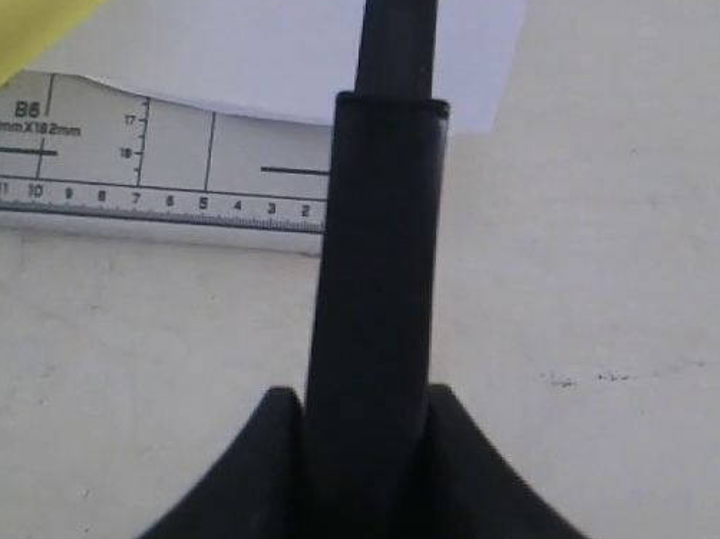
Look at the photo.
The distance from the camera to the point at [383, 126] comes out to 93 mm.
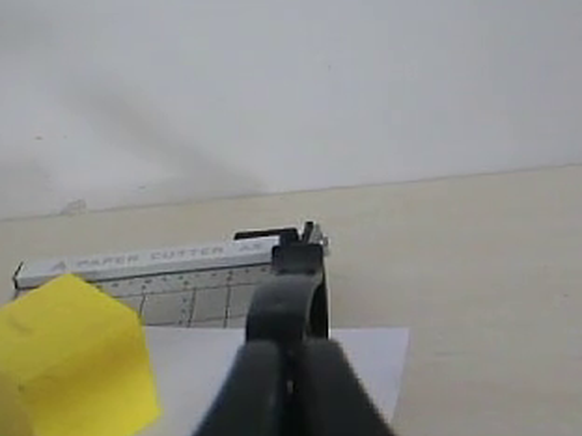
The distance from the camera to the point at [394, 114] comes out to 682 mm.
